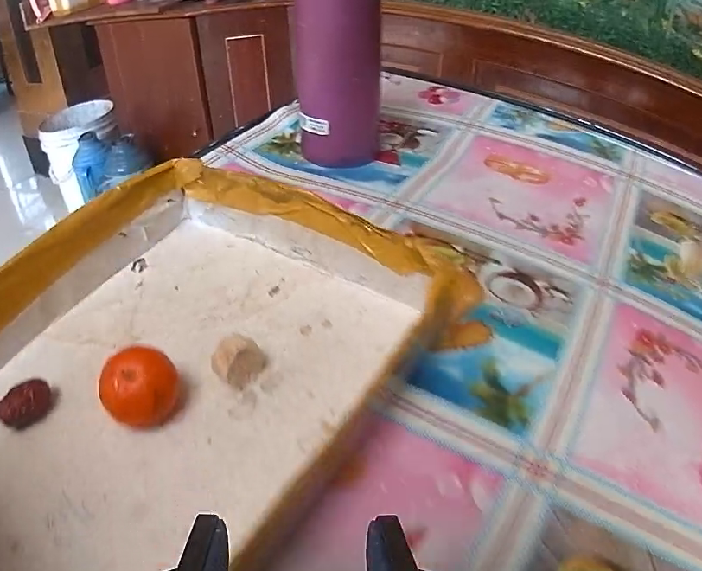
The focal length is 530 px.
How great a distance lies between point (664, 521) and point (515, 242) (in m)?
0.195

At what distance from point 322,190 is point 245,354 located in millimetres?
176

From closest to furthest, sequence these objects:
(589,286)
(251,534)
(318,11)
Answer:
1. (251,534)
2. (589,286)
3. (318,11)

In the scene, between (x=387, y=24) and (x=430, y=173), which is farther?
(x=387, y=24)

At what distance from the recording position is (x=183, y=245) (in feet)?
1.013

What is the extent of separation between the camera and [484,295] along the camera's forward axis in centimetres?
29.0

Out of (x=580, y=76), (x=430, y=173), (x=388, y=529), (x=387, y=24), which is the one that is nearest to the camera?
(x=388, y=529)

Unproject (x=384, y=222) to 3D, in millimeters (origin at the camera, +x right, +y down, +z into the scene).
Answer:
(22, -41, 341)

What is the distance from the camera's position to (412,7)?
1123 mm

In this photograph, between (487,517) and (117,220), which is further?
(117,220)

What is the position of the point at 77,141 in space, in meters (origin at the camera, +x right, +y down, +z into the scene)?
(-0.867, -0.511, 1.540)

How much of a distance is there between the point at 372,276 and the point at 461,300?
52 mm

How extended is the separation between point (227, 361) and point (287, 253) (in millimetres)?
91

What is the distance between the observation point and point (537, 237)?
1.113ft

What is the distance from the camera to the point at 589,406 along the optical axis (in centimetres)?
23.2

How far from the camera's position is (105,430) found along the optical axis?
21.2 cm

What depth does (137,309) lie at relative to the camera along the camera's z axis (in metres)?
0.271

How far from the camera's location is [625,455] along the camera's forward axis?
0.210 metres

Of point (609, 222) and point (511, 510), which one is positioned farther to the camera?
point (609, 222)

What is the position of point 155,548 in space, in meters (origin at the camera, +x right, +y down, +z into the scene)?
(-0.073, 0.096, 0.171)

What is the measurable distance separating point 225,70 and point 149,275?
48.10 inches

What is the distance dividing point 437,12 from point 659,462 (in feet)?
3.731

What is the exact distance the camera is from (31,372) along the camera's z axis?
0.773 ft
